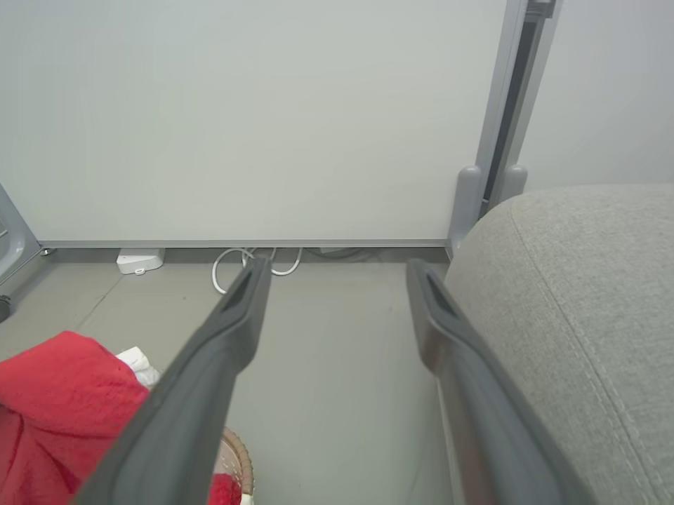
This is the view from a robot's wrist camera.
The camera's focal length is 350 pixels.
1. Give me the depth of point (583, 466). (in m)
0.161
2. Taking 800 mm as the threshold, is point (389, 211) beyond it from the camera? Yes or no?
no
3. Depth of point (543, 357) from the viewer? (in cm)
20.9
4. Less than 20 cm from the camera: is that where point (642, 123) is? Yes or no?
no
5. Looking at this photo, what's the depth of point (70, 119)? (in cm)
59.4
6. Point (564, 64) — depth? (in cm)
49.7
